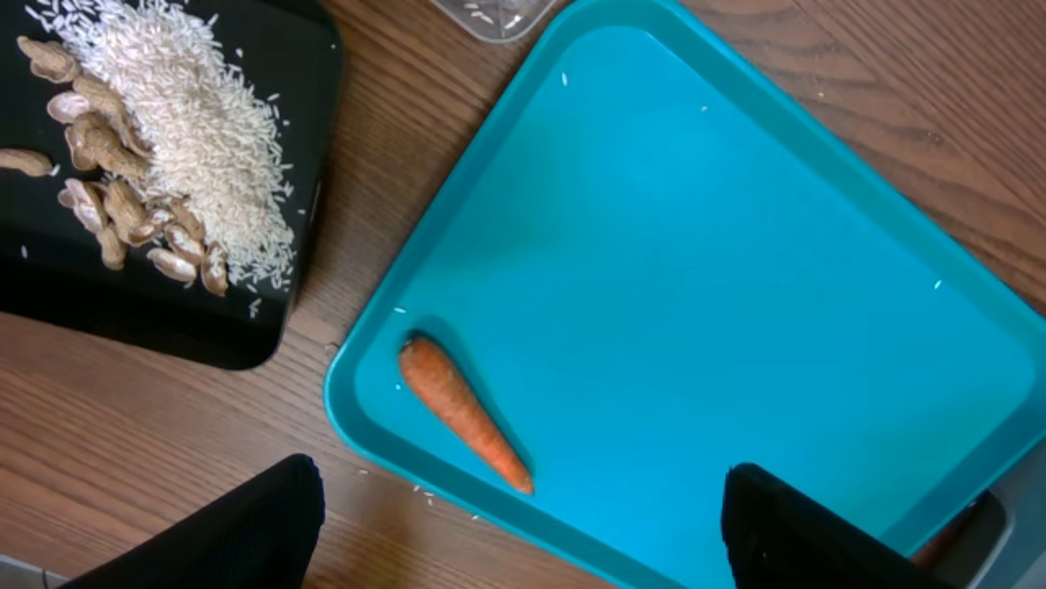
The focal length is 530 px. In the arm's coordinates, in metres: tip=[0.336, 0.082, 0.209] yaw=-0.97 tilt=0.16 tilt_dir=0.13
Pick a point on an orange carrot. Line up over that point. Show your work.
Orange carrot: pixel (433, 378)
Going straight down, the gripper lands at: (496, 237)
Error right in the image ≈ -0.036 m
Error up in the image ≈ -0.074 m
Image right, in the arm's axes = (cos(yaw), sin(yaw)) = (cos(-0.97), sin(-0.97)) = (0.565, -0.825)
Image up, in the arm's axes = (-sin(yaw), cos(yaw)) = (0.825, 0.565)
Move = error right × image right + error up × image up = -0.036 × (0.565, -0.825) + (-0.074) × (0.825, 0.565) = (-0.081, -0.012) m
Target = tip + move = (0.336, 0.082) + (-0.081, -0.012) = (0.255, 0.070) m
Length of the move = √((-0.081)² + (-0.012)²) = 0.082 m
Lined up before the move (within 0.02 m)? 0.082 ≥ 0.02, so no
